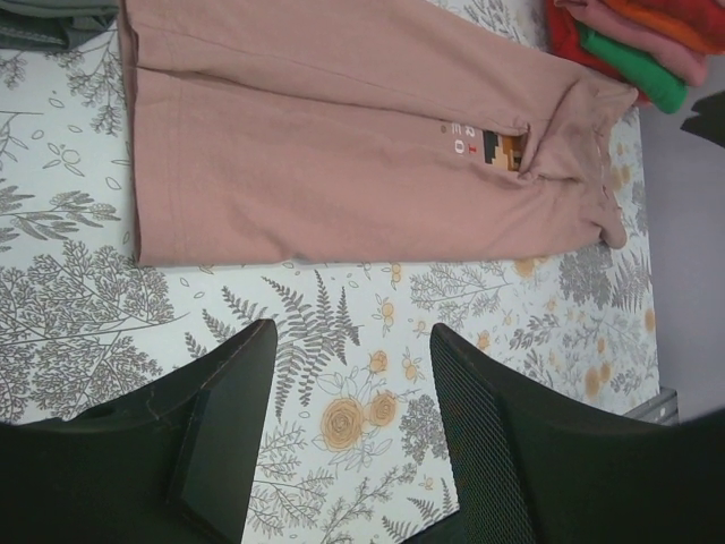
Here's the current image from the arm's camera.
Question: Give me the depth of the spot at pixel x=254, y=18.
Answer: approximately 30.5 cm

Question: What distance is the spot at pixel x=500, y=387 from the camera at?
Answer: approximately 8.9 cm

Question: Distance to the spot at pixel x=154, y=363 exceeds distance to the spot at pixel x=203, y=508 by how much?
Answer: approximately 18.0 cm

Question: Measure the spot at pixel x=205, y=22 to the spot at pixel x=254, y=18, straight line.
Answer: approximately 3.8 cm

Question: the spot at pixel x=671, y=282 vs the spot at pixel x=205, y=22, which is further away
Answer: the spot at pixel x=671, y=282

Question: Roughly how far is the spot at pixel x=500, y=387 from the spot at pixel x=203, y=508 in the actual scene?
Answer: approximately 6.1 cm

Question: depth of the spot at pixel x=709, y=371
Answer: approximately 70.8 cm

Question: what is distance between the spot at pixel x=709, y=371 and the spot at pixel x=671, y=282
Answer: approximately 15.2 cm

